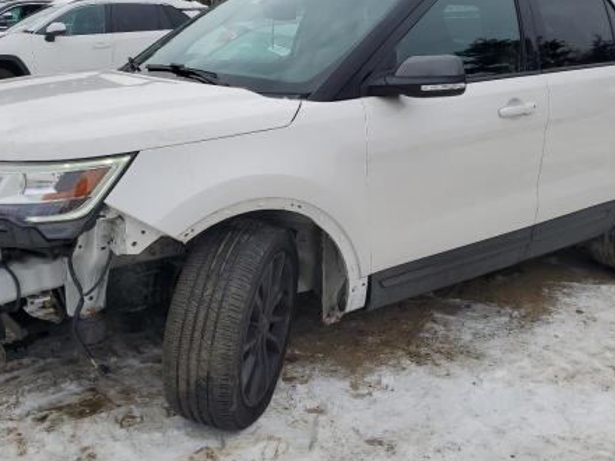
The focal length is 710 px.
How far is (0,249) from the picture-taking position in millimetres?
2476

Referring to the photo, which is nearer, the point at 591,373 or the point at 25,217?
the point at 25,217

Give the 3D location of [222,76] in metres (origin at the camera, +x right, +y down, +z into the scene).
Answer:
(-0.38, -0.69, 3.14)

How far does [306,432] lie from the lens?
113 inches

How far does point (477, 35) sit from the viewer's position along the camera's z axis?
3.41 m

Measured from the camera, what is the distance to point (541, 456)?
9.20 ft

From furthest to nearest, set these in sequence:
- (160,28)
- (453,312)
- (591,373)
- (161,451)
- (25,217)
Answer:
(160,28) → (453,312) → (591,373) → (161,451) → (25,217)

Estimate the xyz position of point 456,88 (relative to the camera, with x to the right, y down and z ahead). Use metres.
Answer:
(0.60, -0.57, 2.87)

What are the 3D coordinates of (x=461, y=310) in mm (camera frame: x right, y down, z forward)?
(876, 455, 4103)

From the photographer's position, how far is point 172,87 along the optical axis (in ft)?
9.71

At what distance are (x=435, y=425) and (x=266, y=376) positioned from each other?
0.72 metres

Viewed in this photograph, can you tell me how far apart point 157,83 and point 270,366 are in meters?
1.31

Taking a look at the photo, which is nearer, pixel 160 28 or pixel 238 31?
pixel 238 31

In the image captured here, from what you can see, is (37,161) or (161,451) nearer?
(37,161)

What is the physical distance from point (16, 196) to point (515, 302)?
2.98 metres

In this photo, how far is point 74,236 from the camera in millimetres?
2252

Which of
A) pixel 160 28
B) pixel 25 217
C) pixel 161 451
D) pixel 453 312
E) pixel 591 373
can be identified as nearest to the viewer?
pixel 25 217

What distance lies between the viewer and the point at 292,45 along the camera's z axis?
3.19m

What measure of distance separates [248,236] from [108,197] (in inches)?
22.8

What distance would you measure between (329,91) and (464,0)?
0.98 meters

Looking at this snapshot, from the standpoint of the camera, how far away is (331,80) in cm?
286

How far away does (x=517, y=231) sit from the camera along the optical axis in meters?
3.68

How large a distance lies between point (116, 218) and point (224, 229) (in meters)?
0.44
